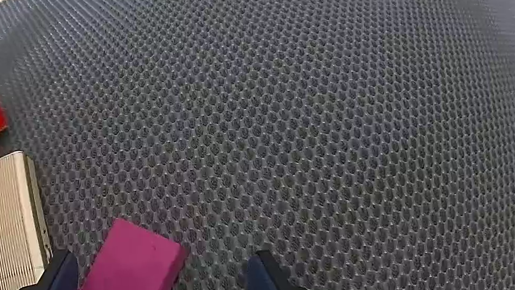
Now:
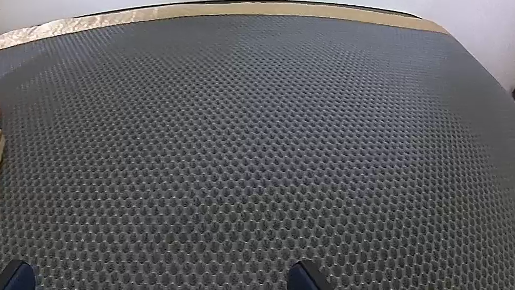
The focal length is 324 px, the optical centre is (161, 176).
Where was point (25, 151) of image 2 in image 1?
[65, 167]
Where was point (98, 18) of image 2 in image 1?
out of view
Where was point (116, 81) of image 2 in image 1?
[151, 35]
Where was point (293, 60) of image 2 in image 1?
out of view
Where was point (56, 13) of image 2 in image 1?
out of view
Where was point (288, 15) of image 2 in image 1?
out of view
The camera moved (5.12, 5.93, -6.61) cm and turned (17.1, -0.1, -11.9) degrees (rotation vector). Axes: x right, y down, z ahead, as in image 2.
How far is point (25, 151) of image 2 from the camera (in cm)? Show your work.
Same point in image 1: (65, 167)
Lens distortion: too large to triangulate
Depth ~ 25.2 cm
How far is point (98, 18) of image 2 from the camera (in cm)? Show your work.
Same point in image 1: out of view, so can't triangulate
Depth ~ 41.5 cm
